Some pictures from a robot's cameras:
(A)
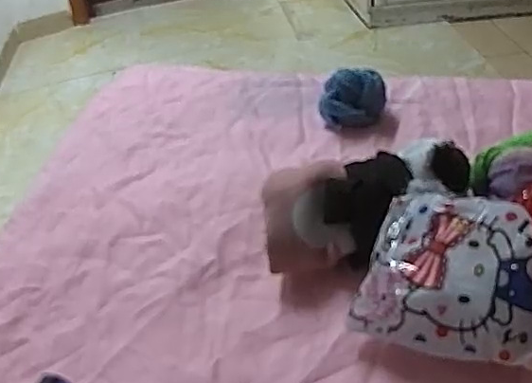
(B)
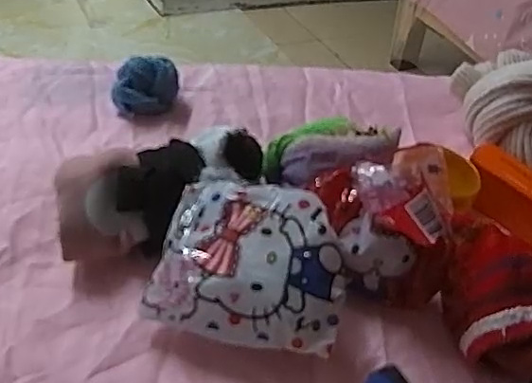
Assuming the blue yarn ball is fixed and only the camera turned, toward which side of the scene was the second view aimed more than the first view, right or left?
Right.
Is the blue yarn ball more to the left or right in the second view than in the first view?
Left.
